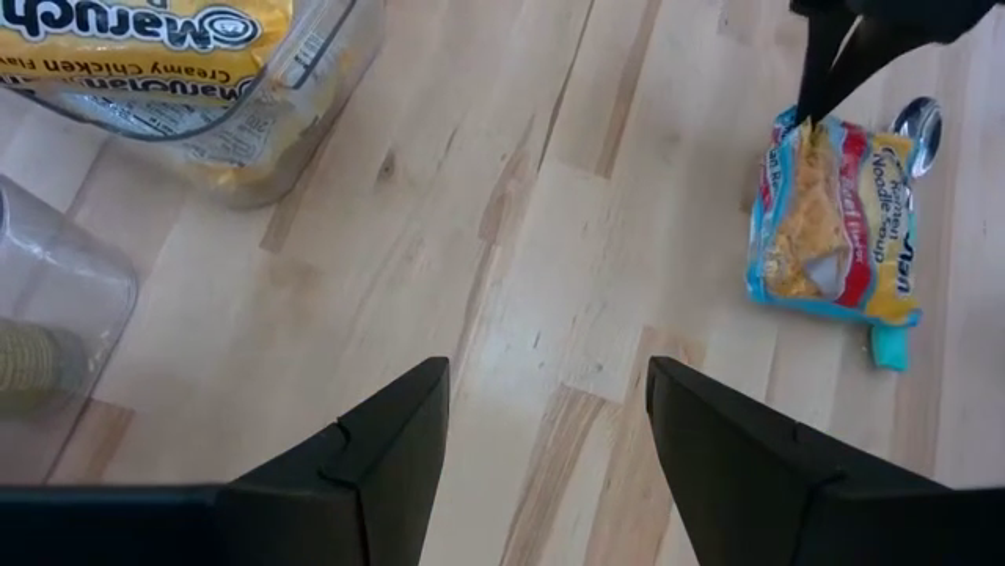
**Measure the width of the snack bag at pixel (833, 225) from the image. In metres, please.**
approx. 0.100 metres

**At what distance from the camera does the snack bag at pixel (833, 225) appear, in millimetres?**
approx. 288 millimetres

